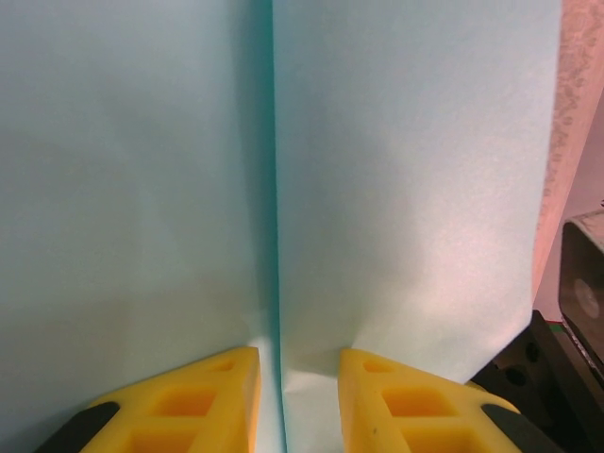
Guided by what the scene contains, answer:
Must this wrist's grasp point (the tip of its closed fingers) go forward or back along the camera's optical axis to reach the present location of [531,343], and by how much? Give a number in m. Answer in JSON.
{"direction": "forward", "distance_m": 0.019}

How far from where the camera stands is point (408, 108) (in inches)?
3.08

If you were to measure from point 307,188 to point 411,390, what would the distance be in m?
0.045

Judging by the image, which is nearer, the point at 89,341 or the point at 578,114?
the point at 89,341

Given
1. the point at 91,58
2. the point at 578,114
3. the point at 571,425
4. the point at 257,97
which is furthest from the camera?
the point at 578,114

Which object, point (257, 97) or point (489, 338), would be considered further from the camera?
point (489, 338)

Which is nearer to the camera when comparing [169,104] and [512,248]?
[169,104]

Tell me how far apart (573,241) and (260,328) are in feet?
0.258

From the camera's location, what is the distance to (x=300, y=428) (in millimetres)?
105

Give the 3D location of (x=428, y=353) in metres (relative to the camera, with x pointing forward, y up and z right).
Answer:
(0.104, -0.035, 0.038)

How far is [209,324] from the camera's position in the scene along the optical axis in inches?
3.17

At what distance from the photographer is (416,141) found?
81 millimetres

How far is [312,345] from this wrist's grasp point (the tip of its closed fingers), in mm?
6

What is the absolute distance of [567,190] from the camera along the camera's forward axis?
509 millimetres

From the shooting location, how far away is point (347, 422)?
8.0 centimetres

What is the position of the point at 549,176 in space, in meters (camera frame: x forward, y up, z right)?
(0.368, 0.054, 0.254)

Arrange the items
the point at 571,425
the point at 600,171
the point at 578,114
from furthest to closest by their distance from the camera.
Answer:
the point at 600,171 > the point at 578,114 > the point at 571,425

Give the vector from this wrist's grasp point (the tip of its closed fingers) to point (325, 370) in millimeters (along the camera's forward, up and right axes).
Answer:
(3, -3, 7)

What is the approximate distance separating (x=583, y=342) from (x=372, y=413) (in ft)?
0.273

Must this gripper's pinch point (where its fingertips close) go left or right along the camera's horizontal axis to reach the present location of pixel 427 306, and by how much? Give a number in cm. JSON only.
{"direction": "right", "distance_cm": 3.4}

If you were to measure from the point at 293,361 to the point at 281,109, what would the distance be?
0.062 m

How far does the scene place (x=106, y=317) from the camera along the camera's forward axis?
0.214 ft

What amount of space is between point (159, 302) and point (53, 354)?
1.9 centimetres

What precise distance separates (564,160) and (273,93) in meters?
0.466

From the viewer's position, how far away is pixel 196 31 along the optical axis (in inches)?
2.46

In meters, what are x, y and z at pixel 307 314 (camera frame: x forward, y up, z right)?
(0.091, -0.021, 0.003)

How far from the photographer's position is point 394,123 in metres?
0.078
